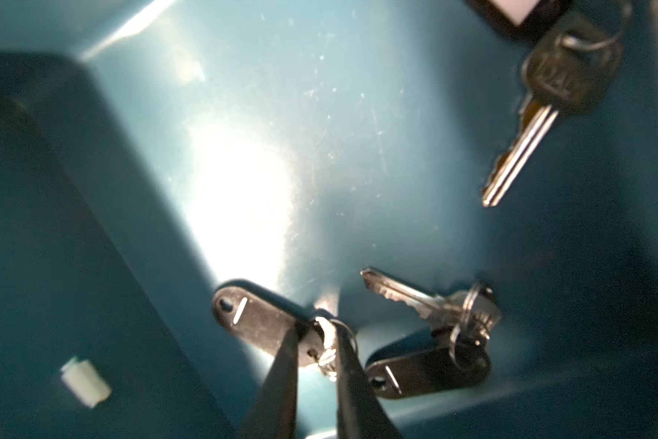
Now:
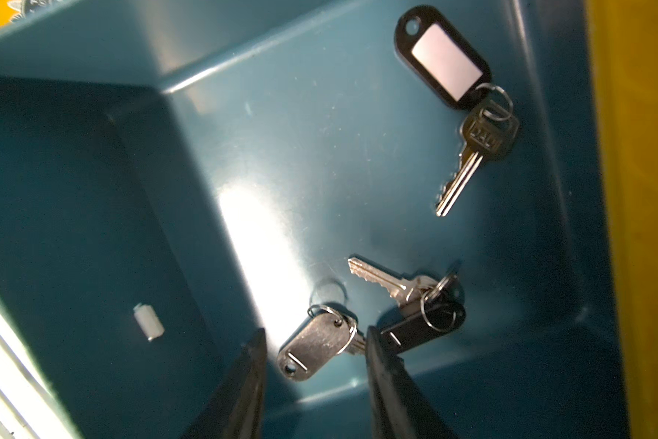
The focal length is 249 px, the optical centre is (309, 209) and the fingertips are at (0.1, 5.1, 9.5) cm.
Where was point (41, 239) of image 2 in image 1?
out of view
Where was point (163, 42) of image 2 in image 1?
out of view
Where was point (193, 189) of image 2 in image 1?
[144, 194]
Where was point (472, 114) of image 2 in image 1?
[542, 46]
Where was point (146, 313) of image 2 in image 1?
[79, 373]
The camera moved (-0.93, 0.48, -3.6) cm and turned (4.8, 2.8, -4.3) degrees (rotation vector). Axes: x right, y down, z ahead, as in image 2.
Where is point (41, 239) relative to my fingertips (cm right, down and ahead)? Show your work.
In image 1: out of view, so can't triangulate
Depth by eye: about 8.2 cm
Right of the camera = (x - centre x) * depth / focal length = (41 - 309) * 8.2 / 249 = -8.8 cm
Down from the camera = (y - centre y) * depth / focal length = (239 - 209) * 8.2 / 249 = 1.0 cm
Offset = (right, down, depth) - fingertips = (-8.8, 1.0, 8.2) - (0.1, 5.1, 9.5) = (-8.9, -4.1, -1.3) cm
Between the fingers? no
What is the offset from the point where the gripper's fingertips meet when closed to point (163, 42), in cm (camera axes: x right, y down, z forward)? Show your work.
In image 1: out of view, so can't triangulate
Depth by eye: about 9.2 cm
Right of the camera: about -5.4 cm
Down from the camera: about -5.7 cm
Offset = (right, down, depth) - fingertips = (-5.4, -5.7, 9.2) - (0.1, 5.1, 9.5) = (-5.5, -10.8, -0.3) cm
Between the fingers? no
